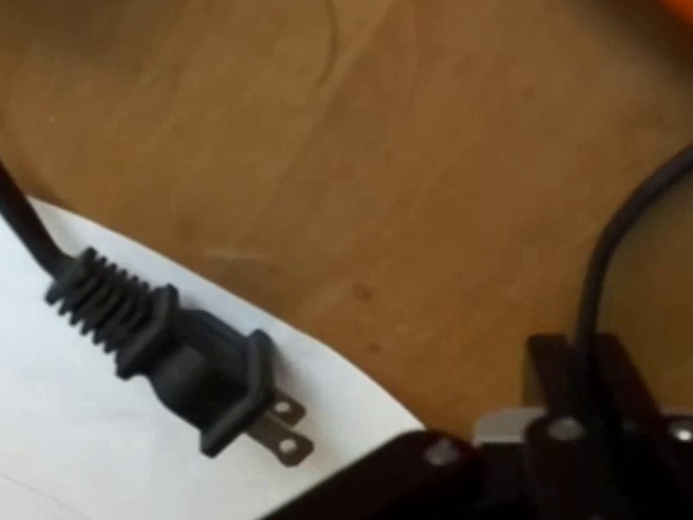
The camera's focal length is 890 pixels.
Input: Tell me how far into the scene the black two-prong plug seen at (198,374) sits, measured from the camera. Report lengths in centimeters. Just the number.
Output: 17.2
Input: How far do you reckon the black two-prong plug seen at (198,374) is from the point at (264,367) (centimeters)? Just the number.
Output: 1.3
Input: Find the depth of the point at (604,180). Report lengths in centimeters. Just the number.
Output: 14.9
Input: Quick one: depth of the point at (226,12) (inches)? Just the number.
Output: 5.6
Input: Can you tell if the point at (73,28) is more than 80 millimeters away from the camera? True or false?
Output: true
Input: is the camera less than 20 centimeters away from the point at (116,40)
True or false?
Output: true
